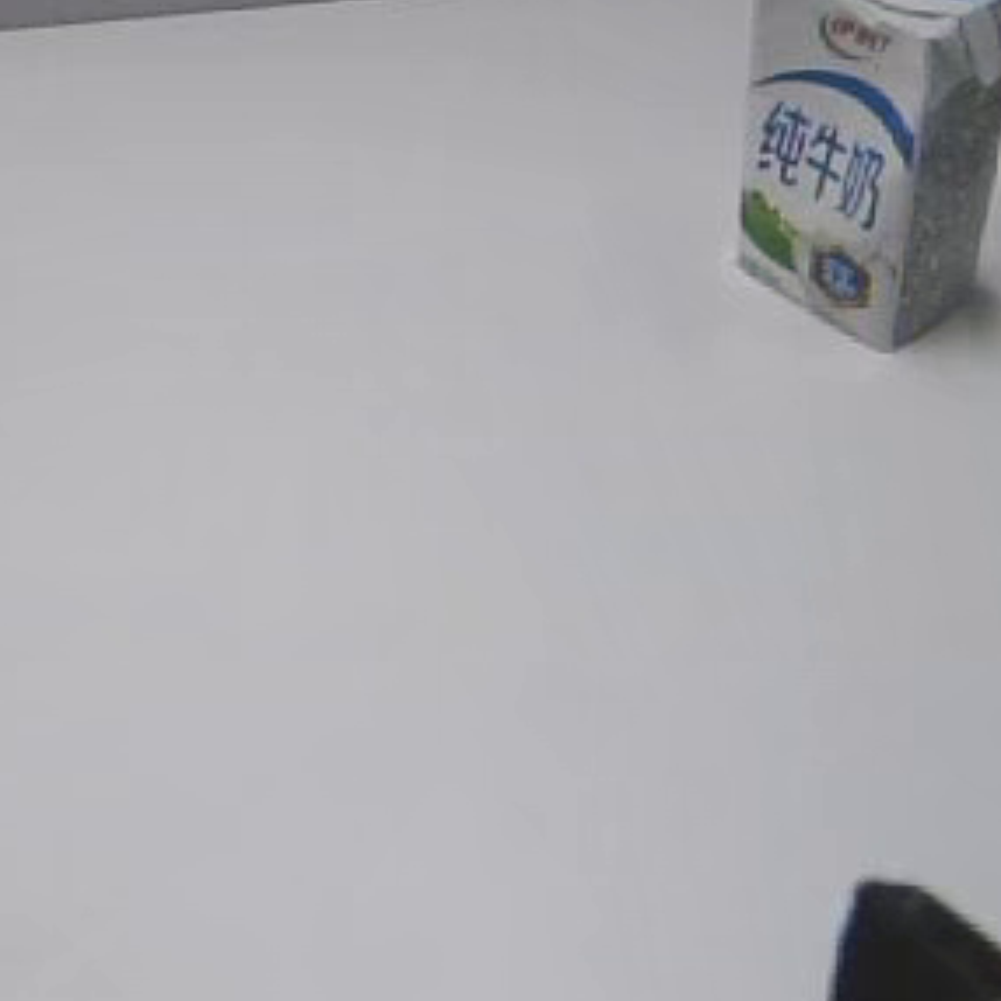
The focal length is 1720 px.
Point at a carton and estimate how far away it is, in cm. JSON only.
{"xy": [880, 127], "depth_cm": 44.4}
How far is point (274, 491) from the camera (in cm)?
48.4
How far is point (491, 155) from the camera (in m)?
0.58
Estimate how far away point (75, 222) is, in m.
0.58
